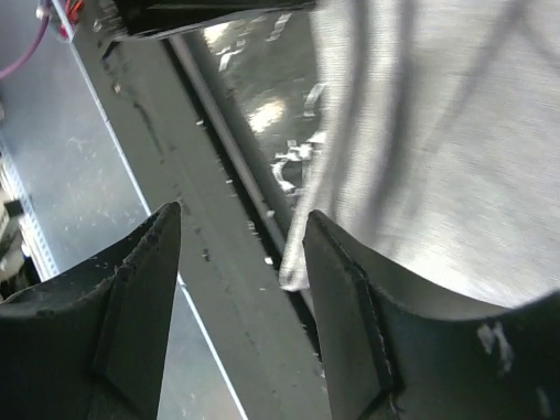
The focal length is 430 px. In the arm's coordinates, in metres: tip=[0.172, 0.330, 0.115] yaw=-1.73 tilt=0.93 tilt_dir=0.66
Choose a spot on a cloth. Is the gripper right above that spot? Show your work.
Cloth: pixel (453, 44)
Spot straight below the gripper: (385, 154)
Offset right in the picture ≈ 0.030 m
Offset up in the picture ≈ 0.055 m
Picture right, in the arm's axes = (cos(yaw), sin(yaw)) = (cos(-1.73), sin(-1.73)) = (-0.159, -0.987)
Picture up, in the arm's axes = (-sin(yaw), cos(yaw)) = (0.987, -0.159)
Move = offset right × picture right + offset up × picture up = 0.030 × (-0.159, -0.987) + 0.055 × (0.987, -0.159) = (0.050, -0.038) m
Target = tip + move = (0.172, 0.330) + (0.050, -0.038) = (0.222, 0.292) m
Distance to move = √(0.050² + (-0.038)²) = 0.063 m
Lined up (within 0.02 m)? 0.063 ≥ 0.02, so no
